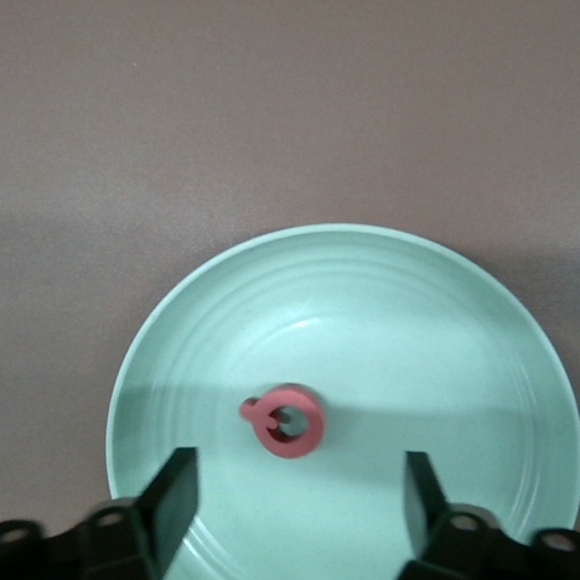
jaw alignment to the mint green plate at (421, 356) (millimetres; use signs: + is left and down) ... [-51, -34]
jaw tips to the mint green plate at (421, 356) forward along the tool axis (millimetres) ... 54
